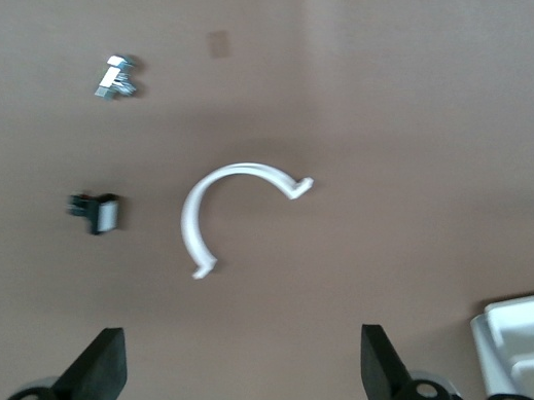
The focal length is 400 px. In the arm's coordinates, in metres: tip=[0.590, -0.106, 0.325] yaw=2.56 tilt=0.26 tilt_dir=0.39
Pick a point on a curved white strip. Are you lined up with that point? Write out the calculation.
Curved white strip: at (280, 179)
Where the gripper would land: (303, 151)
Gap right in the picture ≈ -0.027 m
Gap up in the picture ≈ -0.032 m
Picture right, in the arm's axes = (cos(yaw), sin(yaw)) = (cos(2.56), sin(2.56)) = (-0.836, 0.549)
Picture up, in the arm's axes = (-sin(yaw), cos(yaw)) = (-0.549, -0.836)
Move = gap right * picture right + gap up * picture up = -0.027 * (-0.836, 0.549) + (-0.032) * (-0.549, -0.836) = (0.040, 0.012) m
Target = tip + move = (0.590, -0.106) + (0.040, 0.012) = (0.630, -0.094) m
Length of the move = sqrt(0.040^2 + 0.012^2) = 0.042 m
Lined up (within 0.02 m)? 0.042 >= 0.02, so no
